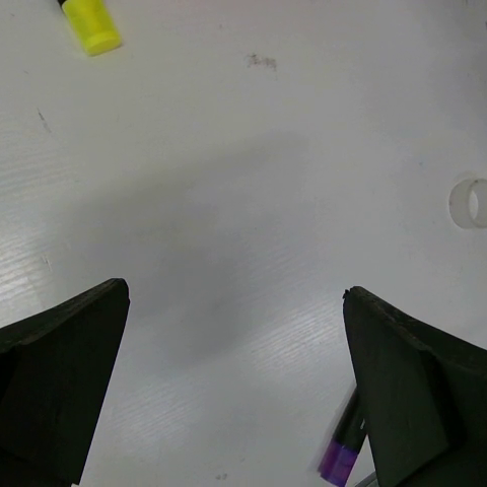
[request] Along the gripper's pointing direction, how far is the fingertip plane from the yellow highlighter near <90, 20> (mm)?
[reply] 199 millimetres along the approach axis.
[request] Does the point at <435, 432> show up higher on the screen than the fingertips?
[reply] No.
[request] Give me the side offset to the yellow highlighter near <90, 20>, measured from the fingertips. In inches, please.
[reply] Should be 4.0 inches left.
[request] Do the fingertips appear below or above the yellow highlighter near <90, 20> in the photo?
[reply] The fingertips appear below the yellow highlighter near <90, 20> in the photo.
